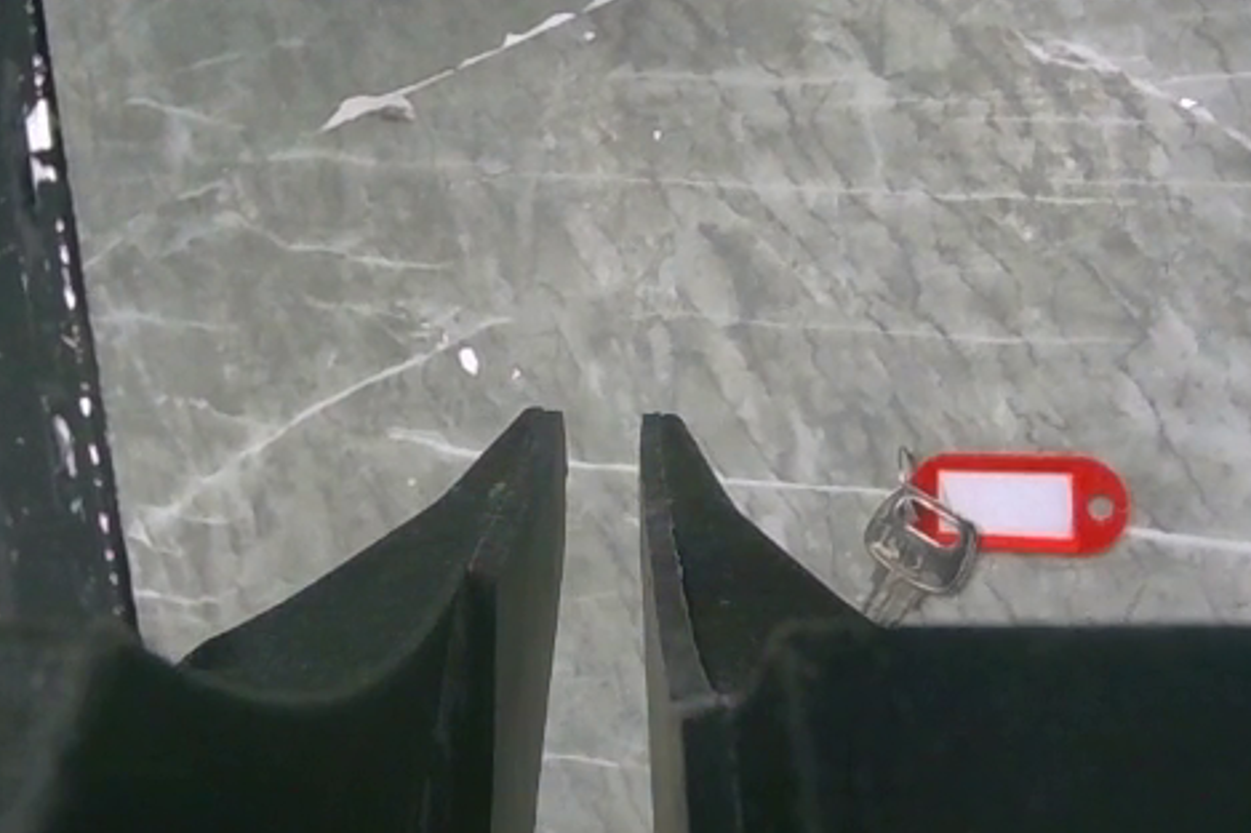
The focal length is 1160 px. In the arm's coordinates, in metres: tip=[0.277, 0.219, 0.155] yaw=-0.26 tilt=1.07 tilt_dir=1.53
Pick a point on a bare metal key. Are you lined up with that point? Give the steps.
Bare metal key: at (921, 570)
Spot straight below the gripper: (838, 458)
Error right in the picture: about 0.019 m
Error up in the picture: about -0.027 m
Picture right, in the arm's axes = (cos(yaw), sin(yaw)) = (cos(-0.26), sin(-0.26)) = (0.966, -0.257)
Picture up, in the arm's axes = (-sin(yaw), cos(yaw)) = (0.257, 0.966)
Move = error right * picture right + error up * picture up = 0.019 * (0.966, -0.257) + (-0.027) * (0.257, 0.966) = (0.011, -0.031) m
Target = tip + move = (0.277, 0.219) + (0.011, -0.031) = (0.288, 0.188) m
Length of the move = sqrt(0.011^2 + (-0.031)^2) = 0.033 m
Lined up (within 0.02 m)? 0.033 >= 0.02, so no
